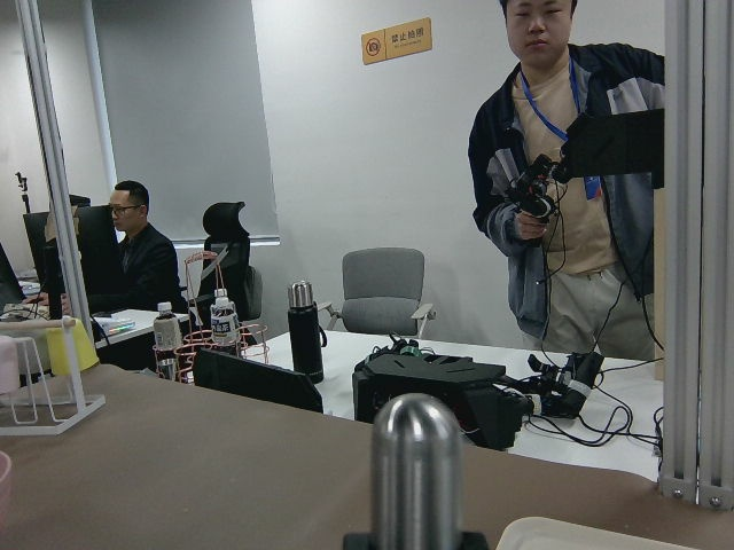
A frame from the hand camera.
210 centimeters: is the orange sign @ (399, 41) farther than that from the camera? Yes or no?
yes
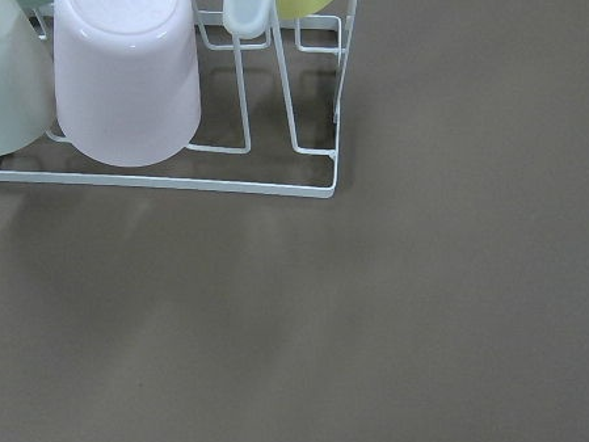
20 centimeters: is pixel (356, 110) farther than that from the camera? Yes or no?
yes
